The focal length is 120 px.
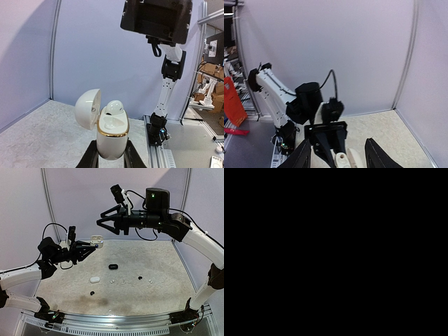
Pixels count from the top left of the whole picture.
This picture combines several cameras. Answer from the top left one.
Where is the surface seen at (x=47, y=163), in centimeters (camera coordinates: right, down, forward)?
(-24.1, 30.3, 34.8)

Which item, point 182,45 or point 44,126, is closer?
point 44,126

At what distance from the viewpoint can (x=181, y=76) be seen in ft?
1.546

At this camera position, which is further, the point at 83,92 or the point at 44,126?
the point at 83,92

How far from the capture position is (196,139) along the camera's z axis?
584 mm

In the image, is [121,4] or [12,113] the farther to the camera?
[121,4]

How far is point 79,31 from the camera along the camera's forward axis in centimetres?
76.1

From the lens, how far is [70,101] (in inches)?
35.58

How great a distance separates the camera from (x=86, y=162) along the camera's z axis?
0.206 ft

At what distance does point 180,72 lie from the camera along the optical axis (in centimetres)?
46.0

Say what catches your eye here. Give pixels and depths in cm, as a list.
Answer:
- case (111, 136): 7.0 cm

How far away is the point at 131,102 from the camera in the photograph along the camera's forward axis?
2.721ft

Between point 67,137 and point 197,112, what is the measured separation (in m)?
1.177

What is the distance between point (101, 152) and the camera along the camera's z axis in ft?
0.251

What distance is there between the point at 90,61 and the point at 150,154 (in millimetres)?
655

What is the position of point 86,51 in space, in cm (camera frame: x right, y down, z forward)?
(-17.2, -21.5, 79.0)

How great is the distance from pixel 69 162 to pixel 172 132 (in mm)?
607

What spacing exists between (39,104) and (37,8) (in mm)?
659
